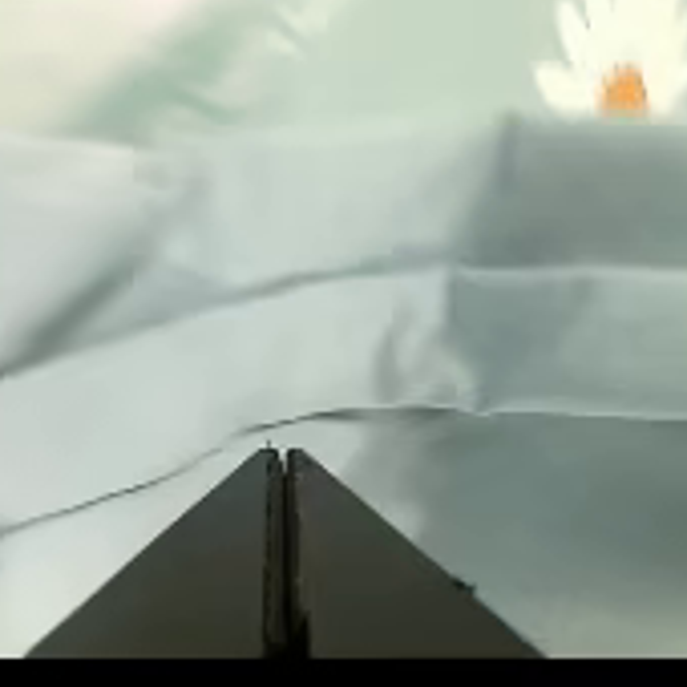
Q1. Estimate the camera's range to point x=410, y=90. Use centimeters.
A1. 30.5 cm.

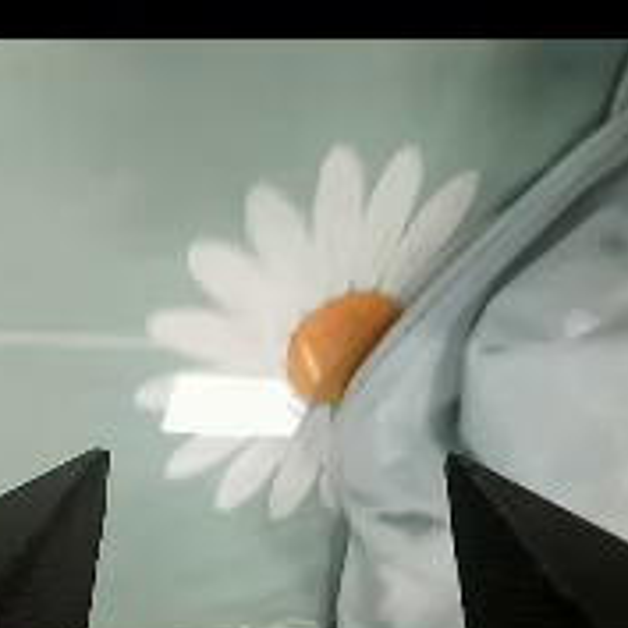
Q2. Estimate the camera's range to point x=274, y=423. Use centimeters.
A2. 25.1 cm.

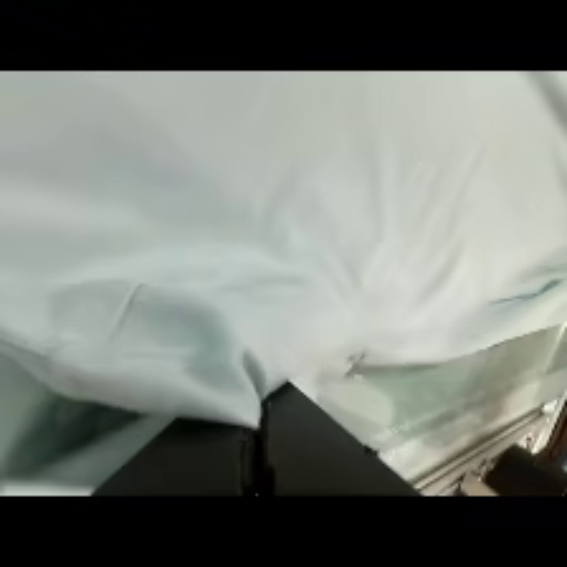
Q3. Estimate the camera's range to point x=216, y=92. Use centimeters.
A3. 20.3 cm.

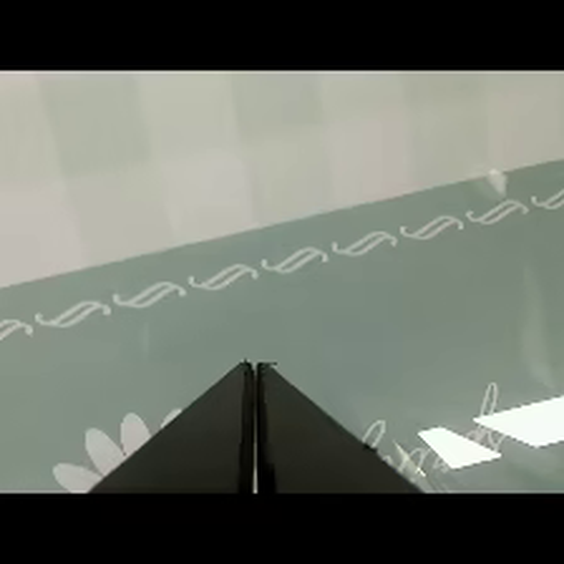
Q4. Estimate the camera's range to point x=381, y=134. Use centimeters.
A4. 28.1 cm.

